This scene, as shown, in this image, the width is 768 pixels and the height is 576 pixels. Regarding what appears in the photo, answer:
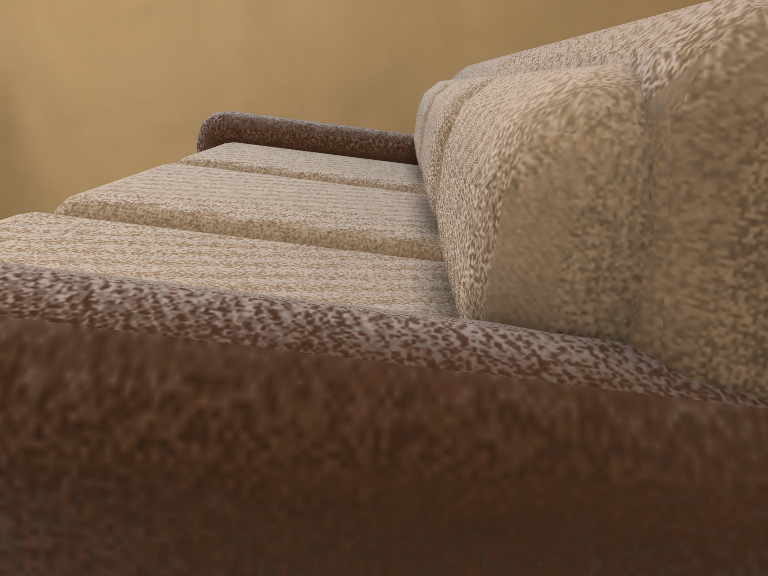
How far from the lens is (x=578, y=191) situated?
1.331ft

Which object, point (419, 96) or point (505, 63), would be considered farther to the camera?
point (419, 96)

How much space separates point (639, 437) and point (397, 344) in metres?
0.140

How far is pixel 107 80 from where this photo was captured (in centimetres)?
237.0

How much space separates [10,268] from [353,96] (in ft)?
6.797

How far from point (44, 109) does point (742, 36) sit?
252.4 cm

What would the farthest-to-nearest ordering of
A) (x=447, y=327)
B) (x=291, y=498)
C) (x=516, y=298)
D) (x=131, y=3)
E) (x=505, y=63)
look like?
(x=131, y=3) → (x=505, y=63) → (x=516, y=298) → (x=447, y=327) → (x=291, y=498)

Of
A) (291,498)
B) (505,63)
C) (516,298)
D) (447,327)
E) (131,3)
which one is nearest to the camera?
(291,498)

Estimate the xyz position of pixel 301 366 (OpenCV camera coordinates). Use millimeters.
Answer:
(-45, 43, 368)

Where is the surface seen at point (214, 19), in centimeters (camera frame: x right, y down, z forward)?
(-57.9, -91.6, 230.6)

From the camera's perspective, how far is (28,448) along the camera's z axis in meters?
0.349

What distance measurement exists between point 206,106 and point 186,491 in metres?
2.234

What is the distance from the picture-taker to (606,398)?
14.64 inches

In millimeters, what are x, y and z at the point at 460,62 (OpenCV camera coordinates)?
(264, -778, 2331)

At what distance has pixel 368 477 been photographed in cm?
35.1

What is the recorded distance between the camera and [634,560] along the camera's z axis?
35.5 centimetres

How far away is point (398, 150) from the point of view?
76.77 inches

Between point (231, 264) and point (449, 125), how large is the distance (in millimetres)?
406

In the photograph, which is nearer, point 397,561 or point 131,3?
point 397,561

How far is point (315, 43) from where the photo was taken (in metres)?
2.322

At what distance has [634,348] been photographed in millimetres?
411

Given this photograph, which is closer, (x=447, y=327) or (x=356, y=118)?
(x=447, y=327)

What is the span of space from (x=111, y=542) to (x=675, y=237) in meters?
0.353
